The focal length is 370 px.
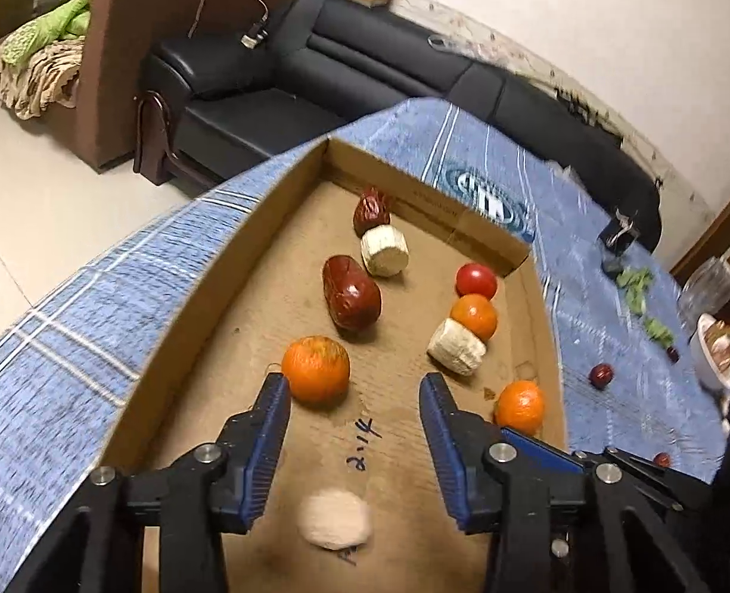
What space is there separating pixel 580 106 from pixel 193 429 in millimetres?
1652

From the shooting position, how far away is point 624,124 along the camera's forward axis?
1.161 metres

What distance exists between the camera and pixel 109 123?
103.9cm

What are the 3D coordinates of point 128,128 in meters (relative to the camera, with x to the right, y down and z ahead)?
(-0.949, -0.672, 1.134)

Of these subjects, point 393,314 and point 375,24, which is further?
point 375,24

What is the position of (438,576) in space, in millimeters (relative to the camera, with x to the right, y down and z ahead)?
(36, 134, 136)

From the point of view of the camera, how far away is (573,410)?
0.253m

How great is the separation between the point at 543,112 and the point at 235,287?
4.553 ft

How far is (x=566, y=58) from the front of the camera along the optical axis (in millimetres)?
1122

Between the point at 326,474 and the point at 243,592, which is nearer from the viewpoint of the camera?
the point at 243,592

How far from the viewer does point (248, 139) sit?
0.990 meters

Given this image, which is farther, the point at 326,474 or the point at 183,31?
the point at 183,31

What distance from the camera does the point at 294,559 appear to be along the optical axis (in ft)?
0.397

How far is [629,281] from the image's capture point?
0.468 metres

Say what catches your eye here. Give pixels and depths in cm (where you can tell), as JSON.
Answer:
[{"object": "blurred pale chunk", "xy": [335, 518], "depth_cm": 12.9}, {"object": "tomato", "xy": [475, 280], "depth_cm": 25.8}, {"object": "bowl", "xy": [713, 350]}, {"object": "cardboard tray", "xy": [215, 279], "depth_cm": 16.0}]

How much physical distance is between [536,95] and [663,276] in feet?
2.977

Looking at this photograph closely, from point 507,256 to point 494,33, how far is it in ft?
4.737

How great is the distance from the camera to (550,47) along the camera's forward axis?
1.121m
